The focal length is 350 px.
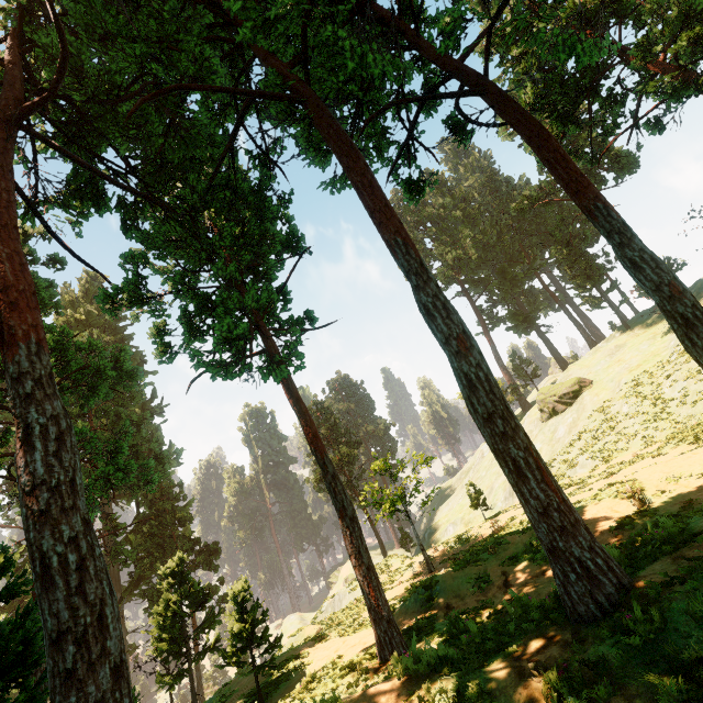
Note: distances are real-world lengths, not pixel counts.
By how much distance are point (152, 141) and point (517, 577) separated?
17962mm

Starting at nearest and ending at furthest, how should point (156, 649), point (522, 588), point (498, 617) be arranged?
point (498, 617), point (522, 588), point (156, 649)

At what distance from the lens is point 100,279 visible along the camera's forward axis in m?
59.8

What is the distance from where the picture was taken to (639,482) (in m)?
12.8

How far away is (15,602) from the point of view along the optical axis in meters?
43.5

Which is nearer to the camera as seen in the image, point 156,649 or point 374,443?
point 156,649

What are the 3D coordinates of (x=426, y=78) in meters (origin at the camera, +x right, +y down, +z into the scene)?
(2.32, -8.41, 10.83)

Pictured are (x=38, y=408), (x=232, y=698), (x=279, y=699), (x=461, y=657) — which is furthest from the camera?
(x=232, y=698)

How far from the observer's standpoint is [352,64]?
716cm

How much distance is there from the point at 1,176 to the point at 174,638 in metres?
25.6

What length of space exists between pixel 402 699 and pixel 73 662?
4646 millimetres

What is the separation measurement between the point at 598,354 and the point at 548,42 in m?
46.6

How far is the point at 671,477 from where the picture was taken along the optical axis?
12117mm

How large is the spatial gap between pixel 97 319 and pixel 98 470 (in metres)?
47.5

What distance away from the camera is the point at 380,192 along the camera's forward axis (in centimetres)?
848

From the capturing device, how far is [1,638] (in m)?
6.83

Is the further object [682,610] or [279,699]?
[279,699]

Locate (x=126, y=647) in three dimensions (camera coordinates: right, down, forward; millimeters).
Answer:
(-25662, 33819, 40156)

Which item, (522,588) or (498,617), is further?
(522,588)

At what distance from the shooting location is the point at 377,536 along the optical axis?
43500 mm

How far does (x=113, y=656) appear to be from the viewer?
4250 mm

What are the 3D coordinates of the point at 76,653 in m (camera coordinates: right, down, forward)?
(-3.16, 3.47, 4.04)

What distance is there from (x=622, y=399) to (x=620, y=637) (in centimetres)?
3105
